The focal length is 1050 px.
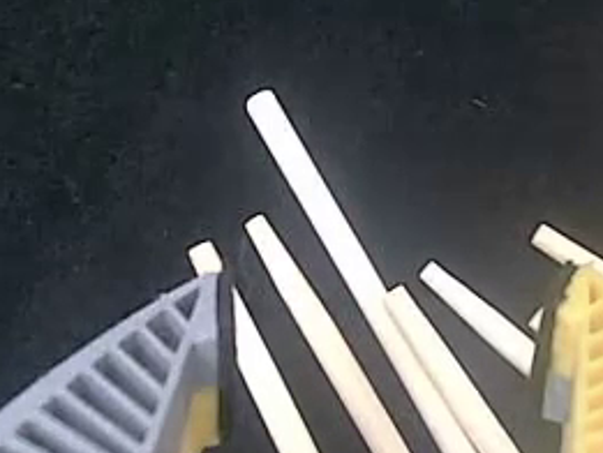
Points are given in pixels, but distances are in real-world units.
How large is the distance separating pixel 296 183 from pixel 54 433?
9.1 centimetres

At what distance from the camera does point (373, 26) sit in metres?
0.200

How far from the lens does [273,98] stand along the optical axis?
0.193 m

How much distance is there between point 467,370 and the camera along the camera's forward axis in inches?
7.25

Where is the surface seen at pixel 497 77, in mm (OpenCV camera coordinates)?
(38, -29, 201)

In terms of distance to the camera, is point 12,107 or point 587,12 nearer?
point 12,107

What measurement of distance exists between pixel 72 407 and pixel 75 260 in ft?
0.241

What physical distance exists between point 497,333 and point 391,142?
4.0 centimetres

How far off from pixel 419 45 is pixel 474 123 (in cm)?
1.9

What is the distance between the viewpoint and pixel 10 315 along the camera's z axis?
0.176 metres

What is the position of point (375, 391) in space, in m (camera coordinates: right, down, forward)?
(0.013, 0.028, 0.181)

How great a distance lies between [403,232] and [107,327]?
54mm

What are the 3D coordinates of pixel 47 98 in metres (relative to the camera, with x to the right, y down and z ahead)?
(-0.045, -0.023, 0.187)

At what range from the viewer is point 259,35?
196 millimetres

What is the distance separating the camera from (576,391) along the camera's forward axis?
0.364 ft

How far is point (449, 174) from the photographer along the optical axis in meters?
0.194

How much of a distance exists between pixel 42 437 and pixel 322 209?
0.295 ft

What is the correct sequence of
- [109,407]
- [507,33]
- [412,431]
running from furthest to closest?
[507,33], [412,431], [109,407]

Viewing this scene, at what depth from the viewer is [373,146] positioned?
19.3 cm

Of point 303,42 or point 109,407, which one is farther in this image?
point 303,42

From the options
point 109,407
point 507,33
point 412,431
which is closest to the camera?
point 109,407

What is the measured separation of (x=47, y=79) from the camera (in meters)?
0.188
